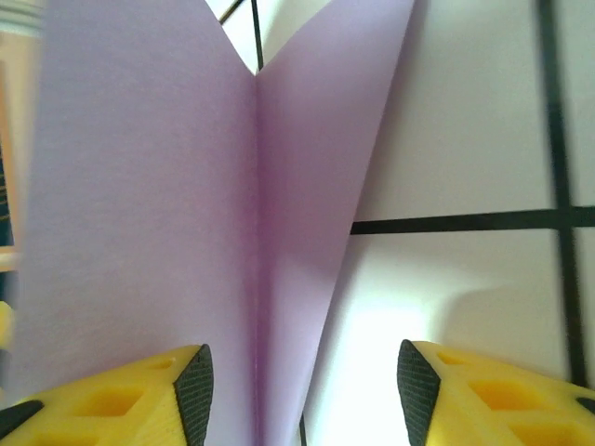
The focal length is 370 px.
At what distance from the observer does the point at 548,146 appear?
0.071m

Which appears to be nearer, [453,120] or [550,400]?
[550,400]

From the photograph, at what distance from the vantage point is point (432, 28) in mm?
88

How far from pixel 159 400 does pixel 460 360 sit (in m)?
0.061

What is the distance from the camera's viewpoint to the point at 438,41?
8.7 cm

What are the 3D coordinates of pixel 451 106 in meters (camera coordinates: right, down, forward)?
(0.036, -0.028, 0.086)

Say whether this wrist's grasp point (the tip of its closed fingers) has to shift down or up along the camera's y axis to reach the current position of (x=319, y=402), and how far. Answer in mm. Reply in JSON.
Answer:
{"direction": "down", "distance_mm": 34}

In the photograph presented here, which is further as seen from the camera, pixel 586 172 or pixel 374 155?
pixel 374 155

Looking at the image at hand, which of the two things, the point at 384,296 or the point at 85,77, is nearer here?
the point at 85,77

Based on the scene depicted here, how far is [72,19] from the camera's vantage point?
0.072 m

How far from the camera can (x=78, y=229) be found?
7.4cm

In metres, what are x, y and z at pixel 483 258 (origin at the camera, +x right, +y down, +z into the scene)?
(0.043, 0.007, 0.084)

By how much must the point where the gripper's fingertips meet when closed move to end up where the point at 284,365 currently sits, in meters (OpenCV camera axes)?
(-0.007, 0.021, 0.054)

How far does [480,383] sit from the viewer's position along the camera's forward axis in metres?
0.070

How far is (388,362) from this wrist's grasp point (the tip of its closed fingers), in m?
0.032

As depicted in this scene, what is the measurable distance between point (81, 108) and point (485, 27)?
0.280 ft

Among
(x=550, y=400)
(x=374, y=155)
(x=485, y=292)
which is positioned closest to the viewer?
(x=550, y=400)

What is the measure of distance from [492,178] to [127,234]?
3.29 inches

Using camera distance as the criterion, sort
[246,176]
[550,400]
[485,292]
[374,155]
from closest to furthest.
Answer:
1. [550,400]
2. [485,292]
3. [374,155]
4. [246,176]

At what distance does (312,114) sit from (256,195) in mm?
41

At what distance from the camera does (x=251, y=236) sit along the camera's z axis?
0.142 metres

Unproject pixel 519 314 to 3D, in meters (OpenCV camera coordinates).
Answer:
(0.048, 0.019, 0.079)

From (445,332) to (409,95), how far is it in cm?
6.2

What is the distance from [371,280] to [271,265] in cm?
4.6

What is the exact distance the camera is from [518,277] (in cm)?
7.8

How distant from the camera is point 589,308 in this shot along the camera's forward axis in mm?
69

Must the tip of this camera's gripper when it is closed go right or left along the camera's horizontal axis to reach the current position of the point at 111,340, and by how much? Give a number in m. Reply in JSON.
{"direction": "left", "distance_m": 0.044}
